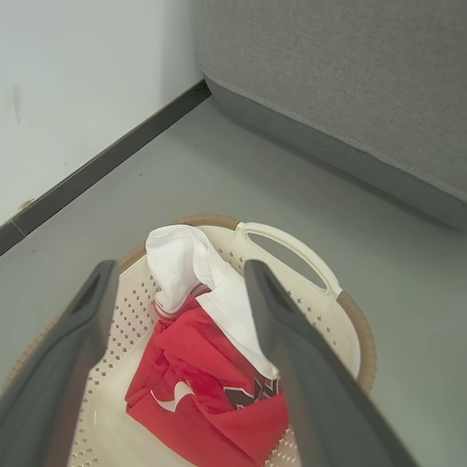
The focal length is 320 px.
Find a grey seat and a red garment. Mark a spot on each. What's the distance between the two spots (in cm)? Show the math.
Grey seat: pixel (435, 93), depth ≈ 32.3 cm
Red garment: pixel (222, 435), depth ≈ 31.8 cm
Offset in the image plane ≈ 41.9 cm
Depth offset = 32.3 − 31.8 = 0.5 cm
Distance = √(offset in the image plane² + depth offset²) = √(41.9² + 0.5²) = 41.9 cm
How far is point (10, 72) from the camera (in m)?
0.379
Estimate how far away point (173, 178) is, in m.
0.594
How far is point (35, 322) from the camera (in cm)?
45.5
